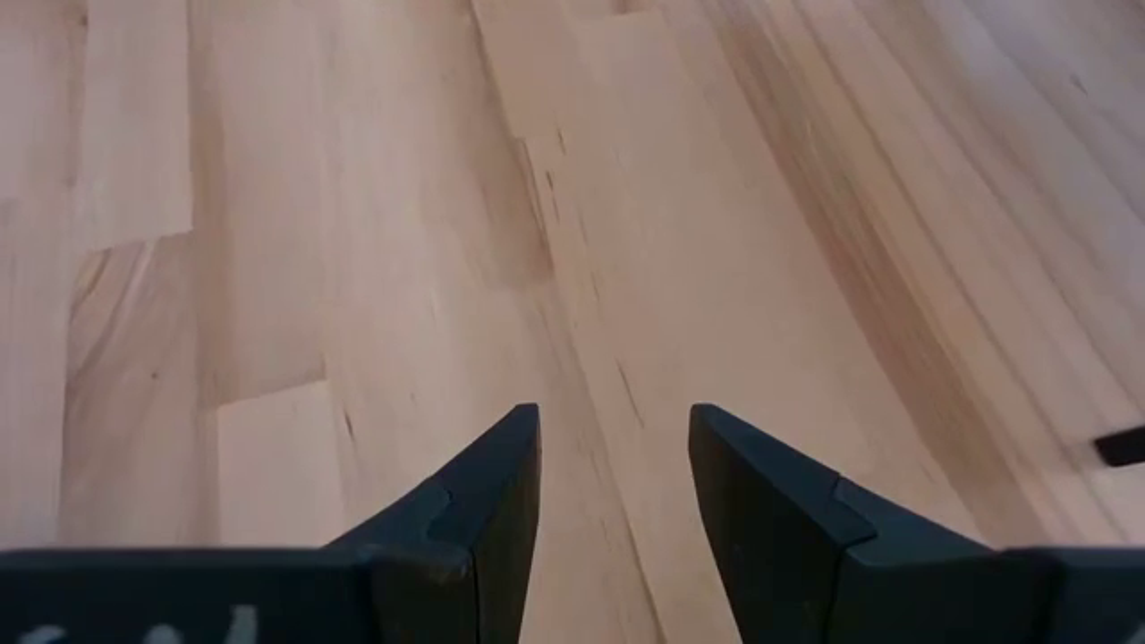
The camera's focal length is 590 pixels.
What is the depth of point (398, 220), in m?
0.24
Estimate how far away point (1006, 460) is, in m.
0.21
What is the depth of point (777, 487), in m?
0.07
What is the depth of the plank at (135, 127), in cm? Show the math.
Real span ≈ 4.6 cm
Opposite edges: (83, 127), (188, 127)
Apparent span = 188 − 83 = 105 px
Distance from the camera = focal length × real span / apparent span = 590 × 4.6 / 105 = 25.8 cm
